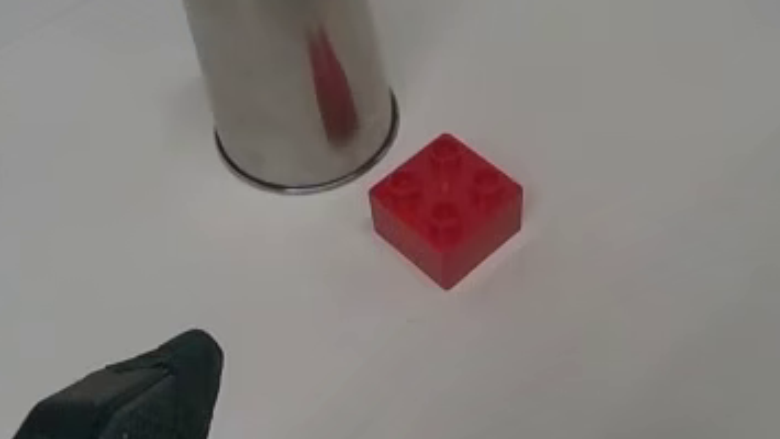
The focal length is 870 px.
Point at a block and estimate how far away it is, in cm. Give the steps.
Pixel: (447, 207)
Endpoints: (399, 254), (491, 163)
Size in the image = sqrt((491 - 399)^2 + (254 - 163)^2) = 129 px
Physical size ≈ 3.7 cm
Depth = focal length * physical size / size in the image = 870 * 3.7 / 129 = 25.0 cm
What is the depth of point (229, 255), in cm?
25.5
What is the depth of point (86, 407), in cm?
7.5
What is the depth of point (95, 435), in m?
0.071
